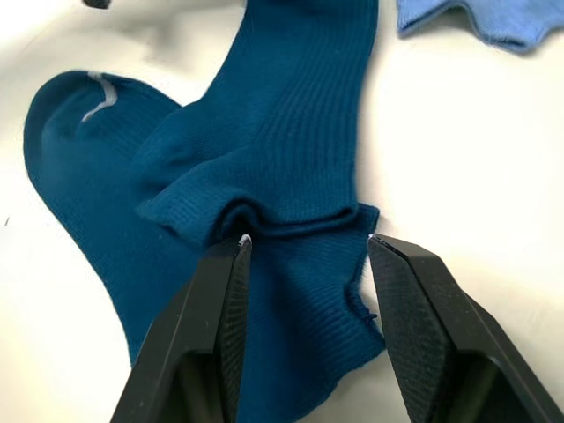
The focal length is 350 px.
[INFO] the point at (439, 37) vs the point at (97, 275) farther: point at (439, 37)
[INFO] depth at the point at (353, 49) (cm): 16
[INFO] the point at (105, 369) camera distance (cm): 12
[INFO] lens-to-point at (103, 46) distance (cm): 22
